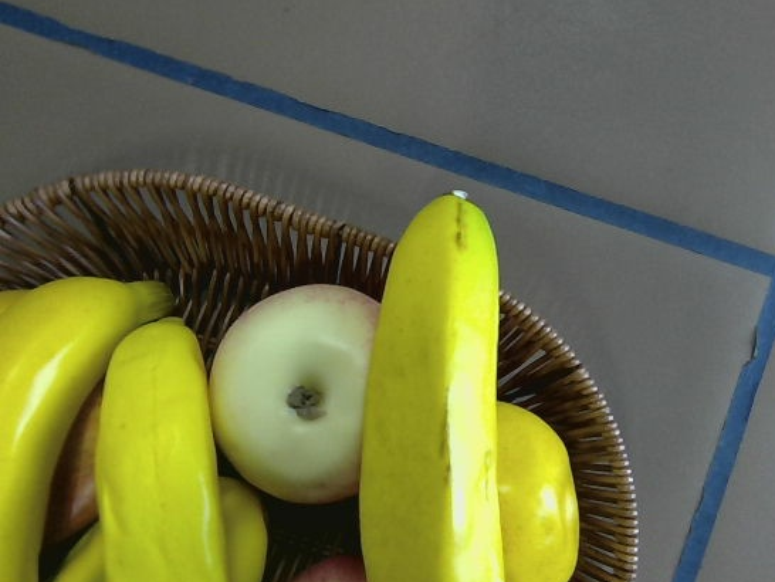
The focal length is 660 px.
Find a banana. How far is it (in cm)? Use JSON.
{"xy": [430, 533], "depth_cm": 18.6}
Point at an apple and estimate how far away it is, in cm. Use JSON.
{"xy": [291, 361], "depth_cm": 22.1}
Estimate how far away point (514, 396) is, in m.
0.281
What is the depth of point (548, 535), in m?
0.219
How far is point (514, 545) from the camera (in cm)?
21.5
